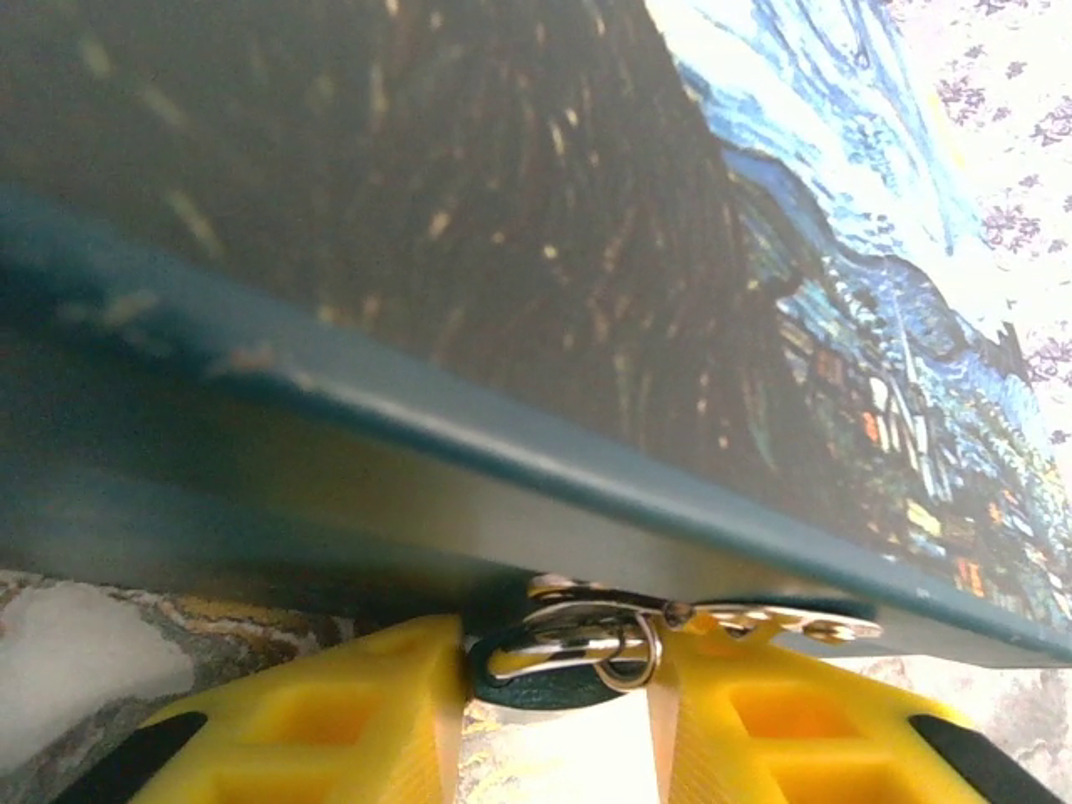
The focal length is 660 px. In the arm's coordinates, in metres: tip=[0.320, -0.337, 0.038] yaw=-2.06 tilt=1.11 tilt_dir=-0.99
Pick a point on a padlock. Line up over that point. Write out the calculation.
Padlock: at (587, 637)
Spot straight below the gripper: (553, 650)
Gap right in the image ≈ -0.008 m, after correcting for the viewing angle (in raw pixels, the point is right of the landing spot)
Gap up in the image ≈ 0.000 m
Image right, in the arm's axes = (cos(yaw), sin(yaw)) = (cos(-2.06), sin(-2.06)) = (-0.470, -0.883)
Image up, in the arm's axes = (-sin(yaw), cos(yaw)) = (0.883, -0.470)
Move = gap right * image right + gap up * image up = -0.008 * (-0.470, -0.883) + 0.000 * (0.883, -0.470) = (0.004, 0.007) m
New position = tip + move = (0.320, -0.337) + (0.004, 0.007) = (0.324, -0.330) m
Length of the move = sqrt(0.004^2 + 0.007^2) = 0.008 m
Lined up to begin with (within 0.02 m)? 0.008 < 0.02, so yes
